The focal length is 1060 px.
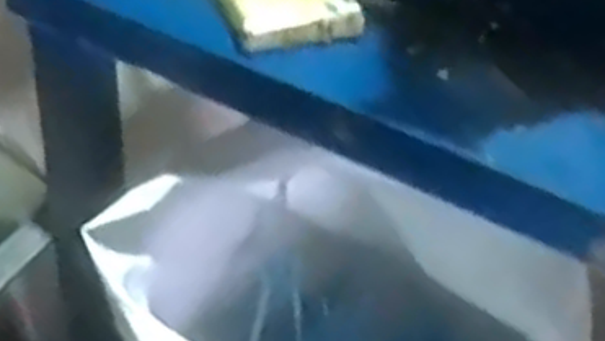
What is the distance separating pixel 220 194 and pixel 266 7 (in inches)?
12.88

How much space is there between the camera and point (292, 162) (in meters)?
0.997

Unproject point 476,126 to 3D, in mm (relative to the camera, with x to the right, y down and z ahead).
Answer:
(109, -28, 663)

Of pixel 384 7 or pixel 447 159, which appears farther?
pixel 384 7

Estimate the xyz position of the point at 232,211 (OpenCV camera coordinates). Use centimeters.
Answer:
(-6.7, 3.9, 102.2)

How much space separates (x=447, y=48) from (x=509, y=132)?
0.091 meters

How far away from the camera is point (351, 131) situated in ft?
2.238

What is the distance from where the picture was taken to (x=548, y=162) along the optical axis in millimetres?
642

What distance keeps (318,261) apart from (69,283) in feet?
0.959

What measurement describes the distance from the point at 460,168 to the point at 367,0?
0.540ft

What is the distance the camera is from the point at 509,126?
0.665 metres

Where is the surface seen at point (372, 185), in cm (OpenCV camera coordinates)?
(6.7, 1.4, 101.1)

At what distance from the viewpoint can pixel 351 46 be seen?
0.721 meters

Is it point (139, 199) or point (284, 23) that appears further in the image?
point (139, 199)

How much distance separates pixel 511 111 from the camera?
26.60 inches

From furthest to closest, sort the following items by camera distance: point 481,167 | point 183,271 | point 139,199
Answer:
point 183,271 → point 139,199 → point 481,167

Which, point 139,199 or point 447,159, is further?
point 139,199

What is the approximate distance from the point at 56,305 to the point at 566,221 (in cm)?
69.8

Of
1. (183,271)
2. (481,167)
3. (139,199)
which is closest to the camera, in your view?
(481,167)

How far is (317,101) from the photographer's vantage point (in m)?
0.678

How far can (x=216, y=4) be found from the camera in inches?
28.02

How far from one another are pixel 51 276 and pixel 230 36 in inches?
21.46

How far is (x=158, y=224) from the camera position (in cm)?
99.3
